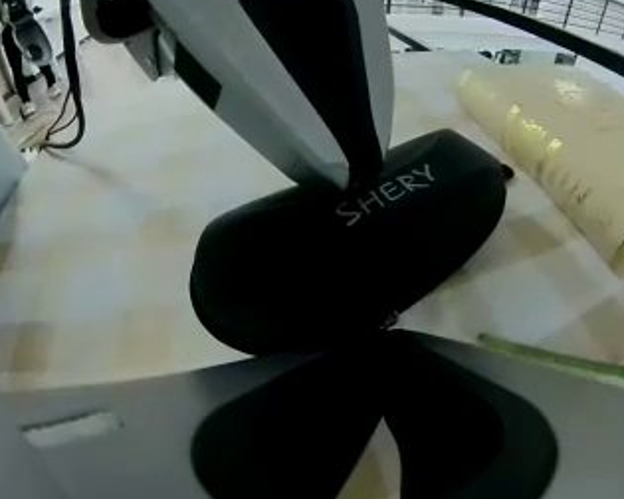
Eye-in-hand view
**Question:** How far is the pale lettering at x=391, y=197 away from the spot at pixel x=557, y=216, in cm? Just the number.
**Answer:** 13.9

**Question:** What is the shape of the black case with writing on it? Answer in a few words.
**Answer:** Long with rounded ends

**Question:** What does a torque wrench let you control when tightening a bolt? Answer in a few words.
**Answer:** The tightening torque

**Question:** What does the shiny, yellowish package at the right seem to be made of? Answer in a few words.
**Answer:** Plastic film or wrap

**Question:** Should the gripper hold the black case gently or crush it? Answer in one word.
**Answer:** Gently

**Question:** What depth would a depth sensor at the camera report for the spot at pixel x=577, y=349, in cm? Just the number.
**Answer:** 10.7

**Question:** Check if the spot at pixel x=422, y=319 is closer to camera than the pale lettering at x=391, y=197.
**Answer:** no

